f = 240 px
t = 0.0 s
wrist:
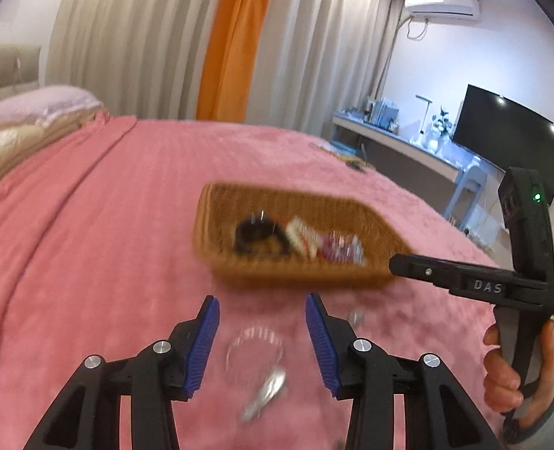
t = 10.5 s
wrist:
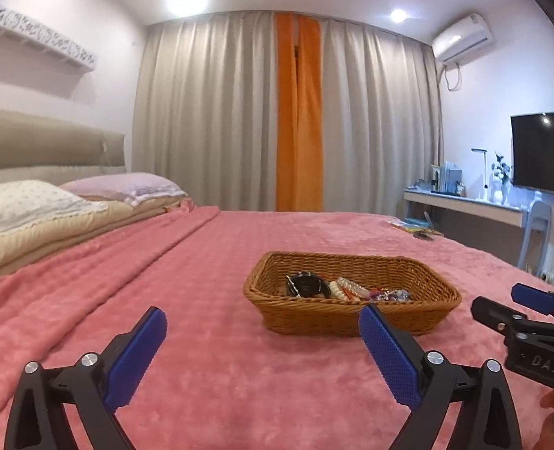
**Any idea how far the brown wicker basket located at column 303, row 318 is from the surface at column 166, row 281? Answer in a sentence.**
The brown wicker basket located at column 303, row 318 and the surface at column 166, row 281 sit about 0.291 m from each other.

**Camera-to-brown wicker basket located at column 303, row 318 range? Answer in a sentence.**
The camera sees the brown wicker basket located at column 303, row 318 at a depth of 0.268 m.

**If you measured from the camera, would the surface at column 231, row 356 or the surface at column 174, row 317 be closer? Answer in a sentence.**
Between the surface at column 231, row 356 and the surface at column 174, row 317, the one closer to the camera is the surface at column 231, row 356.

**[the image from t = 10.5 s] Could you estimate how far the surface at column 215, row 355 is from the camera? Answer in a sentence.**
The depth of the surface at column 215, row 355 is 0.236 m.

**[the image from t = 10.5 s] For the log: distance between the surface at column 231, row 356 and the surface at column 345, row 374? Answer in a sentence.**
The direct distance between the surface at column 231, row 356 and the surface at column 345, row 374 works out to 0.127 m.

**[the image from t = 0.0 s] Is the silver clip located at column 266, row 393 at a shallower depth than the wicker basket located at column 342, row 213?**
Yes.

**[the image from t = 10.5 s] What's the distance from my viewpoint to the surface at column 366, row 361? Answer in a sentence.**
Along the camera's viewing axis, the surface at column 366, row 361 is 0.226 m out.

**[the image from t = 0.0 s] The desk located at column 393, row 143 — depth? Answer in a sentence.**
The desk located at column 393, row 143 has a depth from the camera of 1.550 m.

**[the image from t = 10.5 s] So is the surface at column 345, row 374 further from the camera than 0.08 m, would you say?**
Yes.

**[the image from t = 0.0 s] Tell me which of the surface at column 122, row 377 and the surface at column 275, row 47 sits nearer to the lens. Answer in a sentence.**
From the camera's viewpoint, the closer of the surface at column 122, row 377 and the surface at column 275, row 47 is the surface at column 122, row 377.

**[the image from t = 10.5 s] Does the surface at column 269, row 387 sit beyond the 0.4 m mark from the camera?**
No.

